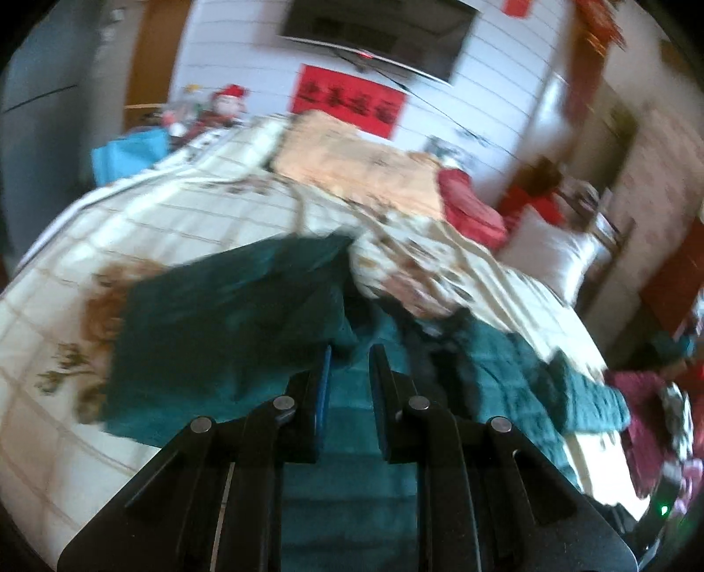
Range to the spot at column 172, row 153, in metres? 0.649 metres
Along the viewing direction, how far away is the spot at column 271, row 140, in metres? 0.845 metres
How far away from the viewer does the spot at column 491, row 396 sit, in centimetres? 32.8 centimetres
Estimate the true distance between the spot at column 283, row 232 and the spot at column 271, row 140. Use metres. 0.555 metres
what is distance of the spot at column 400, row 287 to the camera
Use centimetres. 49.5 centimetres
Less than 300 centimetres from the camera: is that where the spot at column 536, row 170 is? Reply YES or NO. YES
